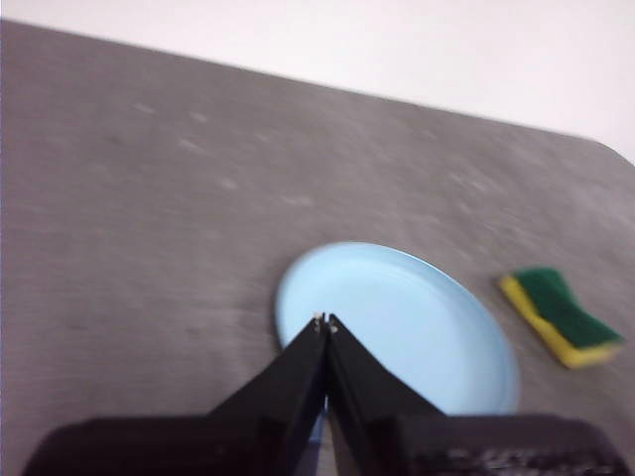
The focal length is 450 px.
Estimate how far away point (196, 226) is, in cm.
41.2
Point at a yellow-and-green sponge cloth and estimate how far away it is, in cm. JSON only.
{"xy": [578, 339], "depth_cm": 43.4}
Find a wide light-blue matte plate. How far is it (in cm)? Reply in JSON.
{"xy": [413, 316], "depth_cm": 40.6}
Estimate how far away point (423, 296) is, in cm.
43.0
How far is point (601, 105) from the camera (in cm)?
100.6
